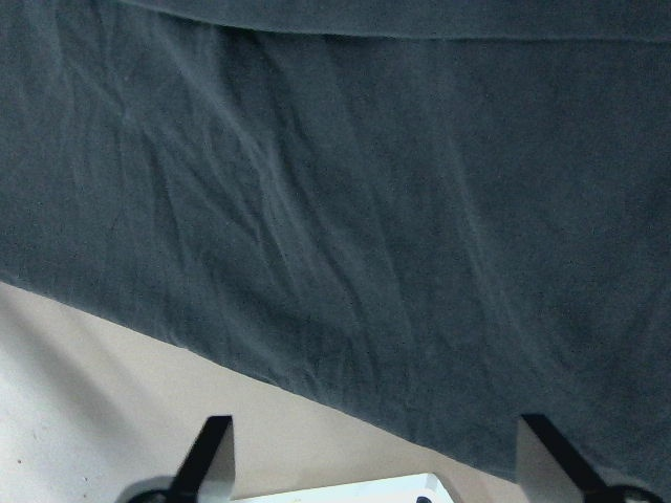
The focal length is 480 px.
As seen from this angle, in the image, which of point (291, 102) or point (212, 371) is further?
point (212, 371)

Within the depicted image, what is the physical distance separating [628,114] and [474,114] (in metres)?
0.060

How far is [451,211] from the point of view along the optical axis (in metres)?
0.235

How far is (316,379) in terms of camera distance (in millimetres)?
278

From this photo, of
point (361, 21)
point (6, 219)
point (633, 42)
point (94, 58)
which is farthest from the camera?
point (6, 219)

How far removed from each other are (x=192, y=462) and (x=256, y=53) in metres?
0.201

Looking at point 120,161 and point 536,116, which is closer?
point 536,116

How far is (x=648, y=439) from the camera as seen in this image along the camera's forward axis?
217 mm

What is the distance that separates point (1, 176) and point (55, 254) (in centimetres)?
5.9

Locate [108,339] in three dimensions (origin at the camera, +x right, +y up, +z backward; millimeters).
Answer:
(-156, -61, -331)

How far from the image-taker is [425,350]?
25.2cm

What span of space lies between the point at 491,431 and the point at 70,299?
0.273 m

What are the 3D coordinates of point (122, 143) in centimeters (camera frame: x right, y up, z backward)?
(-12.9, 6.4, -29.0)

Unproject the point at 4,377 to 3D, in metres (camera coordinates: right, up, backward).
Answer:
(-0.270, -0.104, -0.393)

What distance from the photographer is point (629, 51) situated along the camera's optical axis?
0.615ft

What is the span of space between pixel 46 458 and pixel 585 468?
448 mm

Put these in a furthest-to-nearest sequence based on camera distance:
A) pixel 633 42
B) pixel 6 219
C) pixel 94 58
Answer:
pixel 6 219 > pixel 94 58 > pixel 633 42

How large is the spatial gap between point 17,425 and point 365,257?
36.0 cm

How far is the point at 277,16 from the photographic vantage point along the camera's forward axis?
242 mm

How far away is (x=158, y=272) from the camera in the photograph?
296 mm

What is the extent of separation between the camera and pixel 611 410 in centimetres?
22.0

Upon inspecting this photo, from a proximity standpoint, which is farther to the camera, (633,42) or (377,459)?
(377,459)

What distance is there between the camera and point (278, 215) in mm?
265
